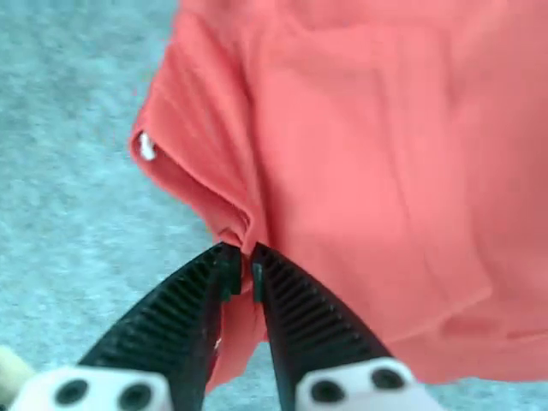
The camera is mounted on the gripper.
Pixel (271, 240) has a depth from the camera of 15.1 cm.
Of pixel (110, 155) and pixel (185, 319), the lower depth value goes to pixel (185, 319).
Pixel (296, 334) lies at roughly 9.1 cm from the camera.
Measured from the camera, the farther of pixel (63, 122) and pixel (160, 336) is pixel (63, 122).
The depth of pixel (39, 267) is 17.2 cm.
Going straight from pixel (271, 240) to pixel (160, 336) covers 6.9 cm.
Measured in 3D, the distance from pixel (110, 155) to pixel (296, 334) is 9.9 cm.
